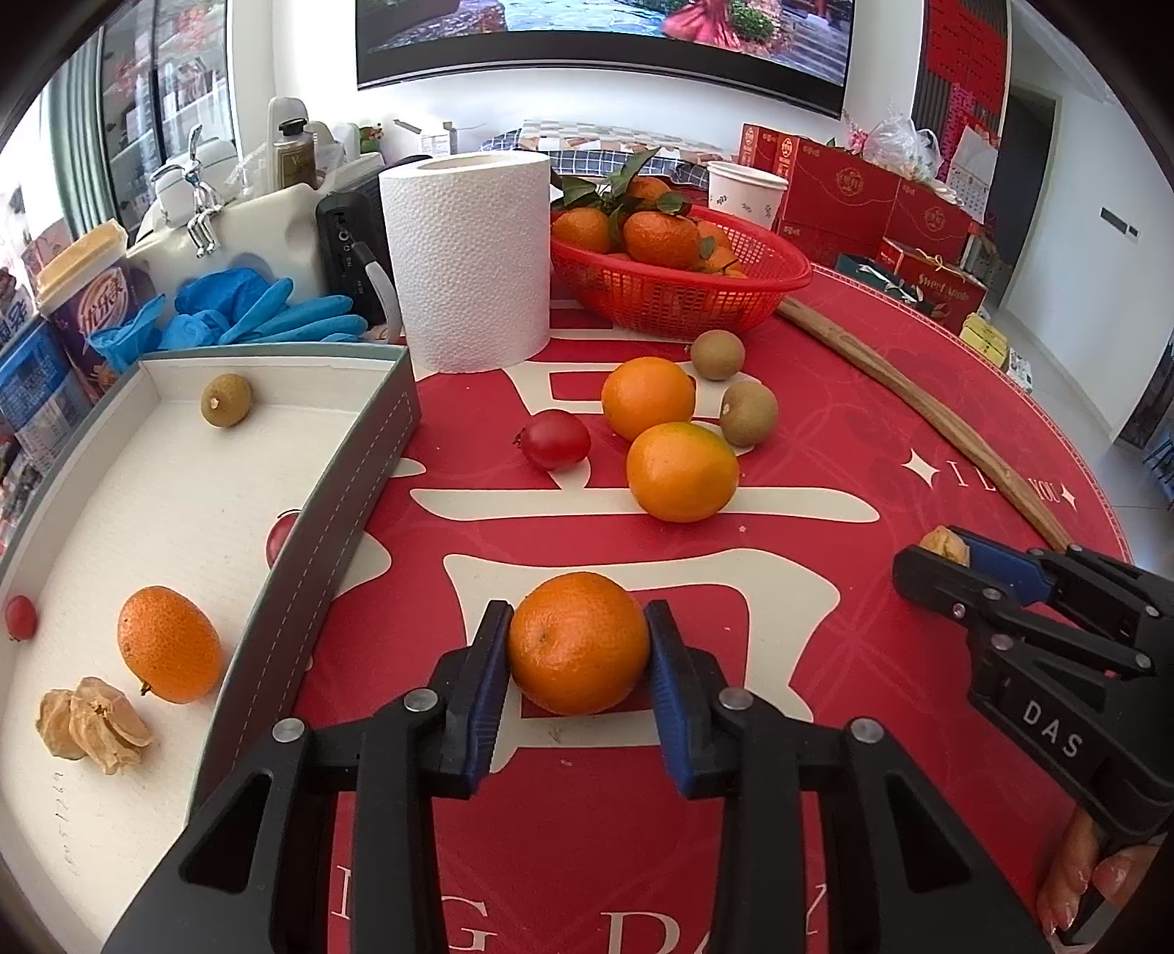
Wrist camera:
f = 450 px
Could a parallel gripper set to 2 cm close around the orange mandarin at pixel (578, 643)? No.
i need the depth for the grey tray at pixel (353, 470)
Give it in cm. 13.0 cm.
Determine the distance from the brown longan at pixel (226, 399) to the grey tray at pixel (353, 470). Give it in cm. 10.4 cm.
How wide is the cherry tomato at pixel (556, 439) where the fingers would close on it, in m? 0.024 m.
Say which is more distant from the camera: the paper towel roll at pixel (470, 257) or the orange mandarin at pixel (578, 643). The paper towel roll.
